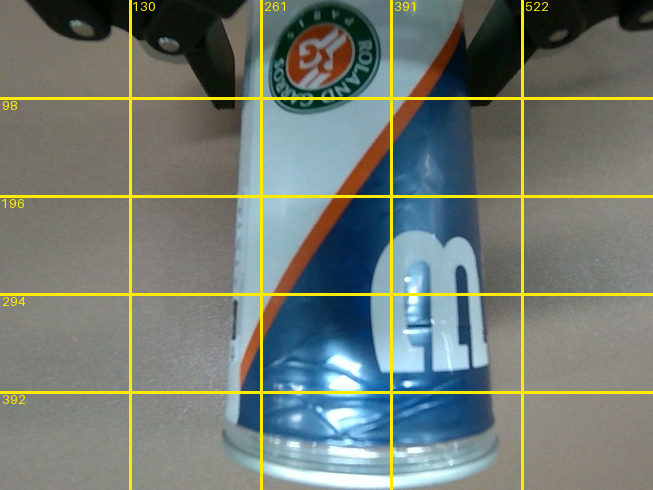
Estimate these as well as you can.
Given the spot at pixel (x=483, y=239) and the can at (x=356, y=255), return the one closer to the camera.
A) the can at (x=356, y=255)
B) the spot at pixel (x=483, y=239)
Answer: A
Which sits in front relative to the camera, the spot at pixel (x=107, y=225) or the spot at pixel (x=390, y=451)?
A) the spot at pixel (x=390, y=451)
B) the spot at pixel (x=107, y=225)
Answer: A
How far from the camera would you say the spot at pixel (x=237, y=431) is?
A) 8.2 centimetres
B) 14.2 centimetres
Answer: B
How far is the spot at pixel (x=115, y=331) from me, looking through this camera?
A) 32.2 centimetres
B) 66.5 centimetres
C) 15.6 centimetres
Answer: C
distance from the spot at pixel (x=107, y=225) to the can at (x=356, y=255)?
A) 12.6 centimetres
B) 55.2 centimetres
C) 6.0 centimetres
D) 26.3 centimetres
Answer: A
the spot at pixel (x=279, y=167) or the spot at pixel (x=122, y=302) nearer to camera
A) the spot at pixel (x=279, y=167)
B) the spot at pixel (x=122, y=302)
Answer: A
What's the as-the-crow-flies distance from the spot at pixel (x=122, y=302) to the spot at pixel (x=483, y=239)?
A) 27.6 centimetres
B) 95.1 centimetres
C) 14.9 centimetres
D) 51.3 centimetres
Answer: C
